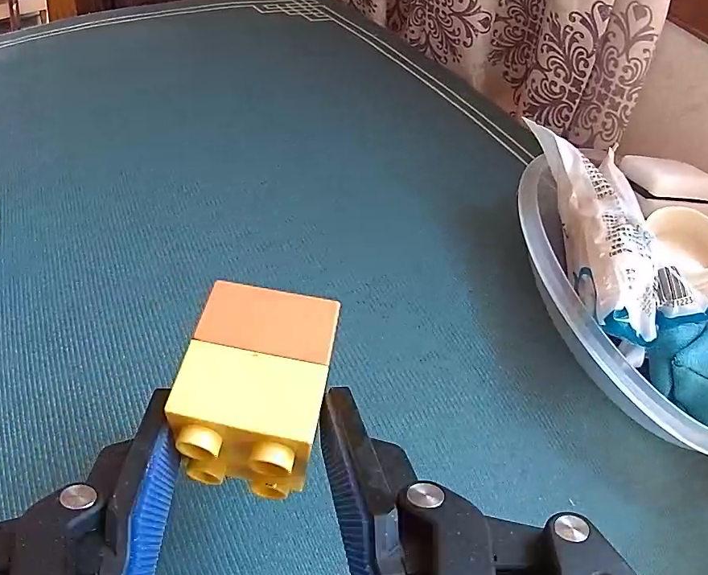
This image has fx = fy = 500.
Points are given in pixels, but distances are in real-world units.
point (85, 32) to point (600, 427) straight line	20.1 inches
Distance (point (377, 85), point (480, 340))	9.8 inches
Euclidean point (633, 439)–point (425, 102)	11.4 inches
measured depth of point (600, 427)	8.2 inches
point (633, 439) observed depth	8.1 inches
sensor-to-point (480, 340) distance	8.9 inches
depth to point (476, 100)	15.9 inches
